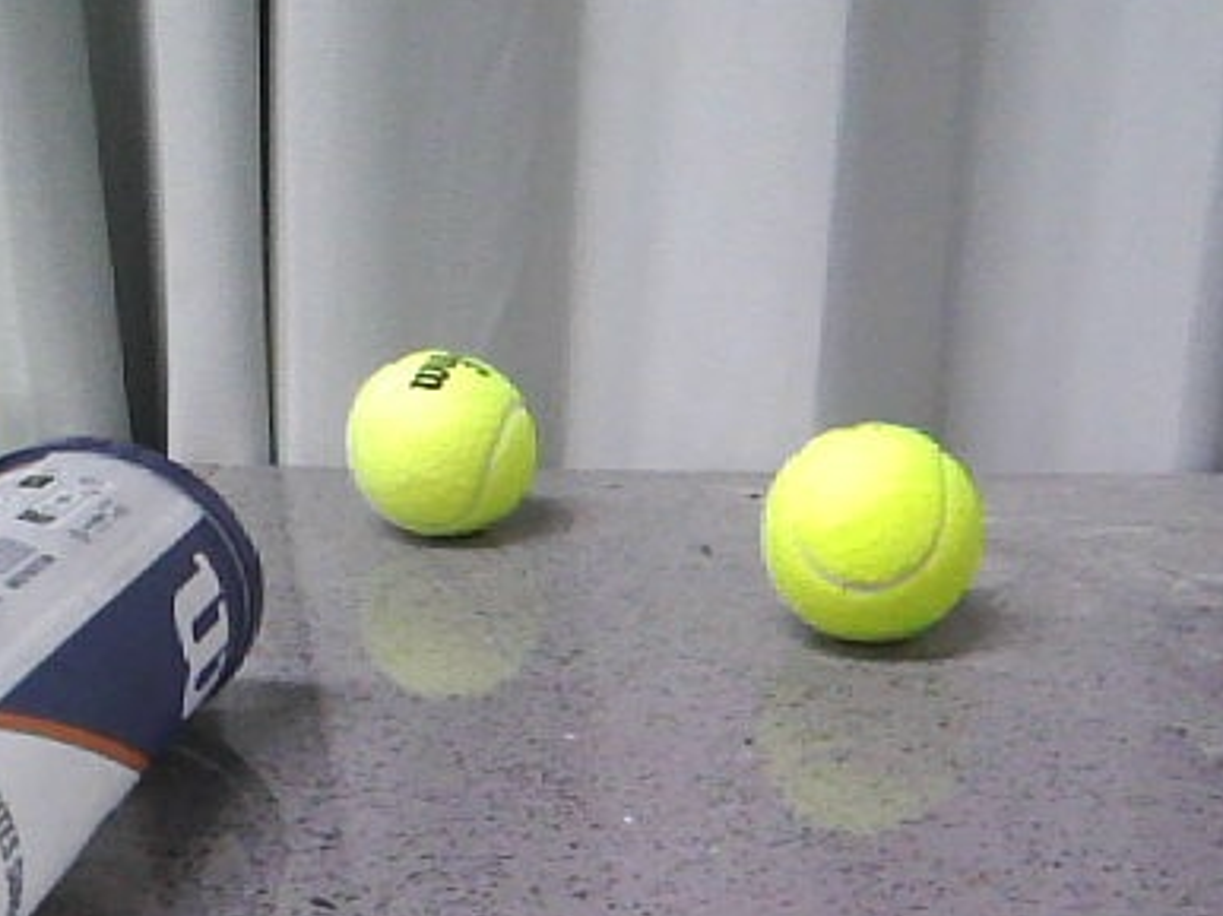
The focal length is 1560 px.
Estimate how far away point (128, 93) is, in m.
0.617
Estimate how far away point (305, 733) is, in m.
0.409
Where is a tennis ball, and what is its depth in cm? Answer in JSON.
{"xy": [441, 432], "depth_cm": 54.1}
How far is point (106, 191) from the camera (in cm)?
63.4
